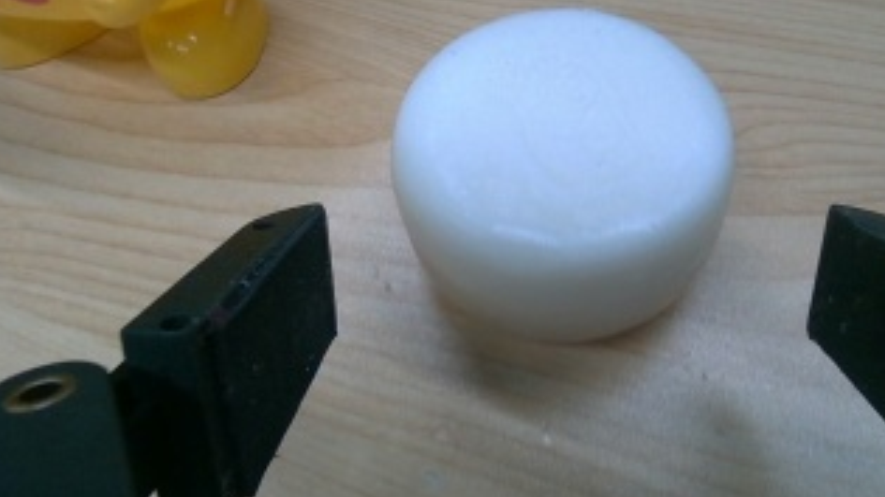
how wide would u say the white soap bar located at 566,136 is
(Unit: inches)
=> Approximately 2.4 inches
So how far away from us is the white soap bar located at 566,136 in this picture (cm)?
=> Approximately 10.9 centimeters
